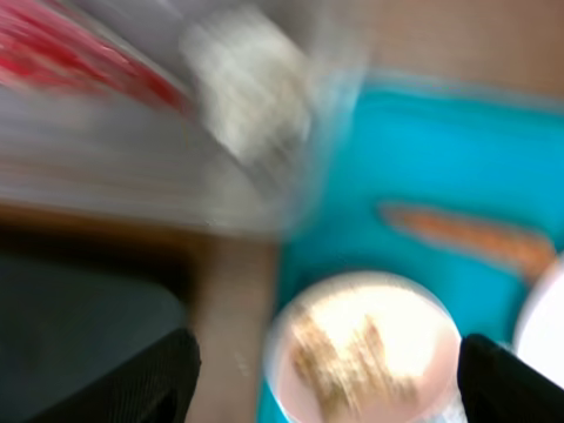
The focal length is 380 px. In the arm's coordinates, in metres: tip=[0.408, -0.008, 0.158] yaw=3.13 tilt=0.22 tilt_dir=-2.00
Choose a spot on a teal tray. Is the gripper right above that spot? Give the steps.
Teal tray: at (552, 170)
Spot straight below the gripper: (307, 202)
Gap right in the image ≈ 0.165 m
Gap up in the image ≈ 0.020 m
Image right, in the arm's axes = (cos(yaw), sin(yaw)) = (cos(3.13), sin(3.13)) = (-1.000, 0.012)
Image up, in the arm's axes = (-sin(yaw), cos(yaw)) = (-0.012, -1.000)
Move = gap right × image right + gap up × image up = 0.165 × (-1.000, 0.012) + 0.020 × (-0.012, -1.000) = (-0.165, -0.018) m
Goal = tip + move = (0.408, -0.008) + (-0.165, -0.018) = (0.243, -0.026) m
Distance to move = √((-0.165)² + (-0.018)²) = 0.166 m
Lined up (within 0.02 m)? 0.166 ≥ 0.02, so no
